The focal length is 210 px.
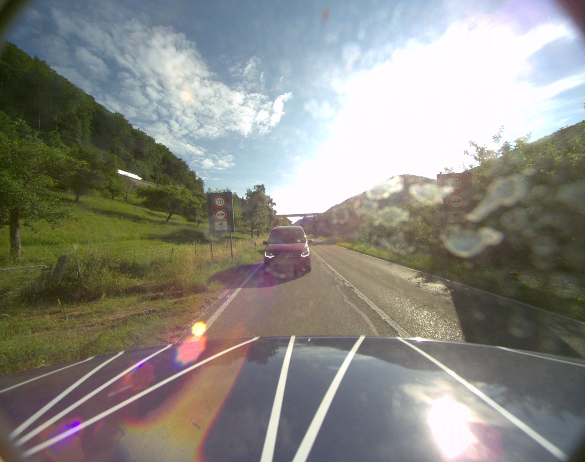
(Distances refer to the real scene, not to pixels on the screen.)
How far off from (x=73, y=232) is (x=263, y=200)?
2014 cm

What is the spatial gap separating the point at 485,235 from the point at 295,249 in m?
9.61

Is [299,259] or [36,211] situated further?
[36,211]

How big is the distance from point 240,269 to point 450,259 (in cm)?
879

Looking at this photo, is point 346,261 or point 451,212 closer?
point 451,212

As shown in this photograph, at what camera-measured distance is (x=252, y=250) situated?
15.3m

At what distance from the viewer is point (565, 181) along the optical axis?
165 inches

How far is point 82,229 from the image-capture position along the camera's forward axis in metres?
16.7

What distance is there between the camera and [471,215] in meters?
8.84

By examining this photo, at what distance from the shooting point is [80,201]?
2889 centimetres

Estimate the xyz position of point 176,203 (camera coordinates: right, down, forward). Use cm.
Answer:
(-1694, -433, 2967)

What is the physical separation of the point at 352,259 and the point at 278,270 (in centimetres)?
588

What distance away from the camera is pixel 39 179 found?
29.8 feet

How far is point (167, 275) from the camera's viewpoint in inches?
280

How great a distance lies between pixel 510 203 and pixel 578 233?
4.12 metres

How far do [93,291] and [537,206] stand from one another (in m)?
12.1

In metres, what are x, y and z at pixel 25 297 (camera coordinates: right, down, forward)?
(-6.33, 1.51, 4.85)

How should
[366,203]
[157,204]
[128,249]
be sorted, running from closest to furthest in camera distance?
[128,249] < [157,204] < [366,203]

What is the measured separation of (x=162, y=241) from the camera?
66.6 feet

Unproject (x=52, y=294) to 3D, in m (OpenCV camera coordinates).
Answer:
(-6.09, 1.56, 5.19)

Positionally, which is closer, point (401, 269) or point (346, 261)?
point (401, 269)

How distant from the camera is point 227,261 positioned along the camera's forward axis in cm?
985

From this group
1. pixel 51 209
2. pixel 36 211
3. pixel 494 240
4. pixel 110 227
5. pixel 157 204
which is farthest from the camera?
pixel 157 204
